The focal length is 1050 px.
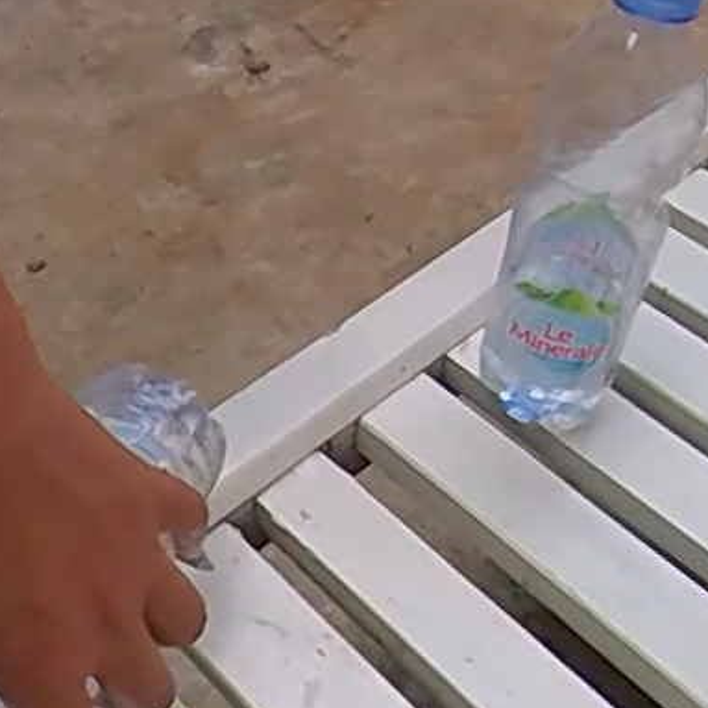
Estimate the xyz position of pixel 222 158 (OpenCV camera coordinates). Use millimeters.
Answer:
(-159, -237, 1263)

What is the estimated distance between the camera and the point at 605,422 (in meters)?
0.540

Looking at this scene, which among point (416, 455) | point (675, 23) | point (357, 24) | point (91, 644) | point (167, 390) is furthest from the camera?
point (357, 24)

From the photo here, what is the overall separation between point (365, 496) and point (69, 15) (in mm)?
1205

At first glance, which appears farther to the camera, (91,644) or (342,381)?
(342,381)

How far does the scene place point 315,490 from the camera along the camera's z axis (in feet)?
1.654

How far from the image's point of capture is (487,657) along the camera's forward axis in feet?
1.484

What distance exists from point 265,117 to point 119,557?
113.6 cm

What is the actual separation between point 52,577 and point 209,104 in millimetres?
1154

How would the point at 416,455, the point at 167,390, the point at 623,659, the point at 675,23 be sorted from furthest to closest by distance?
the point at 416,455
the point at 623,659
the point at 167,390
the point at 675,23

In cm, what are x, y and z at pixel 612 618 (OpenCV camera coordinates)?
(11.3, 11.5, 46.8)

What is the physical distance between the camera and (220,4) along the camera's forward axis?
1.536 m

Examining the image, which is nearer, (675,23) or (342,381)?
(675,23)

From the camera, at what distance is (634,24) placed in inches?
15.11

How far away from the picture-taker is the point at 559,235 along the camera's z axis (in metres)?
0.528

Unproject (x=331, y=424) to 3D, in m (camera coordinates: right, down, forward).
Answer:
(-0.011, 0.034, 0.522)

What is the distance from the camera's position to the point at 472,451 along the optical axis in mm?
526

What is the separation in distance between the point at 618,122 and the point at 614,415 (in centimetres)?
16.5

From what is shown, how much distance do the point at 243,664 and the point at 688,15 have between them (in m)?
0.305

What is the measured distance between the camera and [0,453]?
0.962 ft

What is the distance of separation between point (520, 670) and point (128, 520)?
0.202 metres

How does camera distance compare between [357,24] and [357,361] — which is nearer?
[357,361]

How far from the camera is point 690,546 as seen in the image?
493 mm
